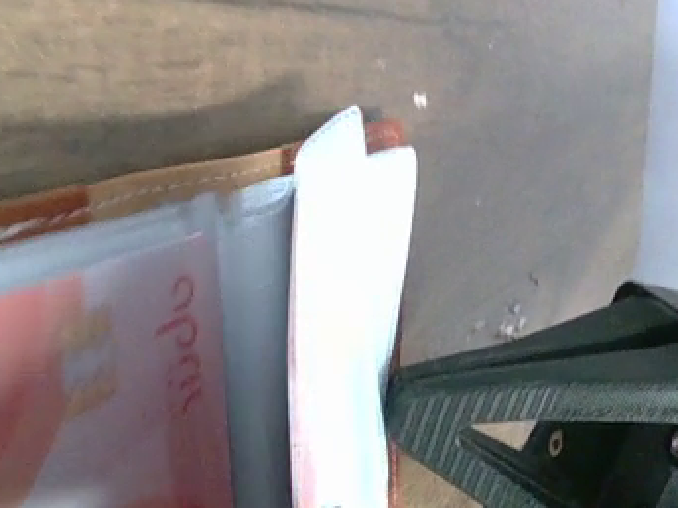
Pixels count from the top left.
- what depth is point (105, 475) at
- 0.101 m
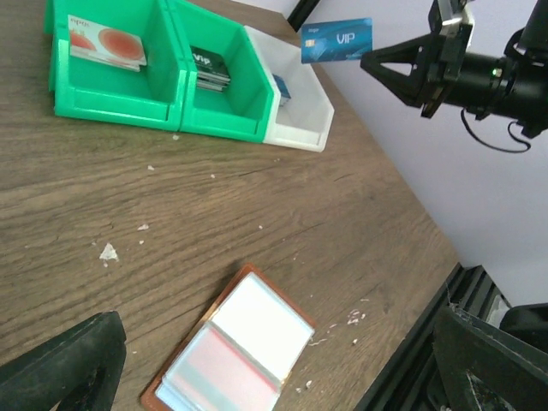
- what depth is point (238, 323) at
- 0.316 m
